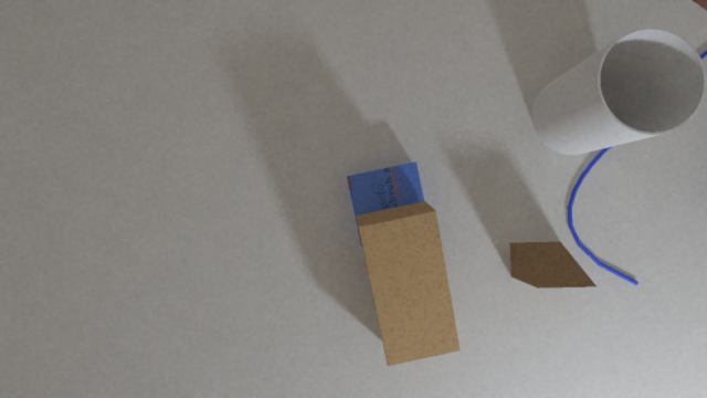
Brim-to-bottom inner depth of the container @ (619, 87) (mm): 113 millimeters
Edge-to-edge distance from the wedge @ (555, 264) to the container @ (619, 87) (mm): 92 millimeters
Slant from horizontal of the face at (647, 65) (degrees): 90 degrees
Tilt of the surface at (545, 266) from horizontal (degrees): 61 degrees
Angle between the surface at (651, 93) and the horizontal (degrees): 90 degrees
